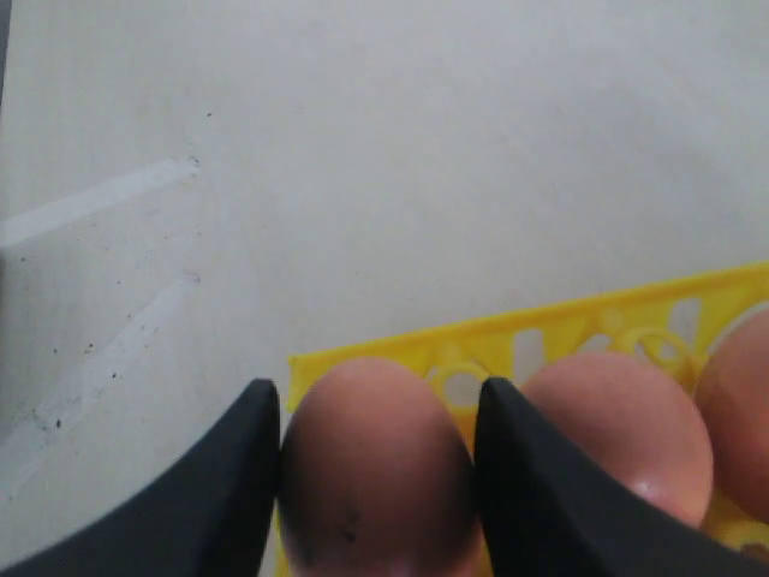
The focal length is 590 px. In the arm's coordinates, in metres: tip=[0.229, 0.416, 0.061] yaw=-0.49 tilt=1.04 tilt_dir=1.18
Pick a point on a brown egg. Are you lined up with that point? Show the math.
Brown egg: pixel (374, 462)
Going straight down, the gripper lands at: (380, 420)
Error right in the picture ≈ 0.002 m
Error up in the picture ≈ -0.015 m
Picture right, in the arm's axes = (cos(yaw), sin(yaw)) = (cos(-0.49), sin(-0.49)) = (0.882, -0.471)
Picture up, in the arm's axes = (-sin(yaw), cos(yaw)) = (0.471, 0.882)
Move = error right · picture right + error up · picture up = 0.002 · (0.882, -0.471) + (-0.015) · (0.471, 0.882) = (-0.005, -0.014) m
Target = tip + move = (0.229, 0.416) + (-0.005, -0.014) = (0.224, 0.402) m
Distance to move = √((-0.005)² + (-0.014)²) = 0.015 m
Lined up (within 0.02 m)? 0.015 < 0.02, so yes
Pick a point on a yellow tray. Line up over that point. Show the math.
Yellow tray: pixel (397, 349)
Going straight down, the gripper lands at: (380, 420)
Error right in the picture ≈ -0.004 m
Error up in the picture ≈ 0.056 m
Picture right, in the arm's axes = (cos(yaw), sin(yaw)) = (cos(-0.49), sin(-0.49)) = (0.882, -0.471)
Picture up, in the arm's axes = (-sin(yaw), cos(yaw)) = (0.471, 0.882)
Move = error right · picture right + error up · picture up = -0.004 · (0.882, -0.471) + 0.056 · (0.471, 0.882) = (0.023, 0.051) m
Target = tip + move = (0.229, 0.416) + (0.023, 0.051) = (0.252, 0.467) m
Distance to move = √(0.023² + 0.051²) = 0.056 m
Lined up before moving (within 0.02 m)? 0.056 ≥ 0.02, so no
